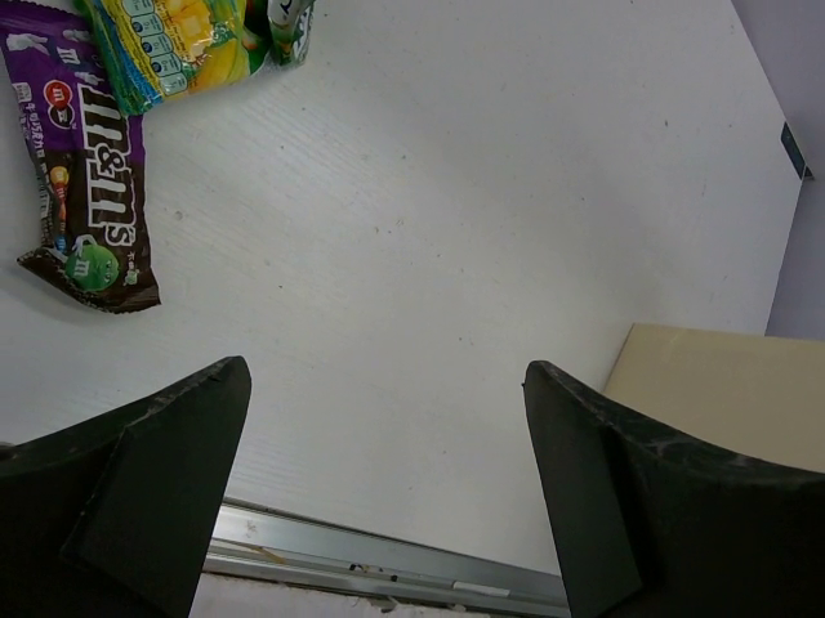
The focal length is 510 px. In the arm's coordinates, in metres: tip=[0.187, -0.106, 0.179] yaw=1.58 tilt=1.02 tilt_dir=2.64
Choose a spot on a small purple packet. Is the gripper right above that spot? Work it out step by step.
Small purple packet: pixel (87, 155)
Where the gripper would land: (209, 334)
Gap right in the picture ≈ -0.059 m
Gap up in the picture ≈ 0.085 m
Picture right, in the arm's axes = (cos(yaw), sin(yaw)) = (cos(1.58), sin(1.58)) = (-0.009, 1.000)
Picture up, in the arm's axes = (-sin(yaw), cos(yaw)) = (-1.000, -0.009)
Move = gap right × picture right + gap up × picture up = -0.059 × (-0.009, 1.000) + 0.085 × (-1.000, -0.009) = (-0.084, -0.060) m
Goal = tip + move = (0.187, -0.106) + (-0.084, -0.060) = (0.103, -0.166) m
Length of the move = √((-0.084)² + (-0.060)²) = 0.103 m
Lined up (within 0.02 m)? 0.103 ≥ 0.02, so no
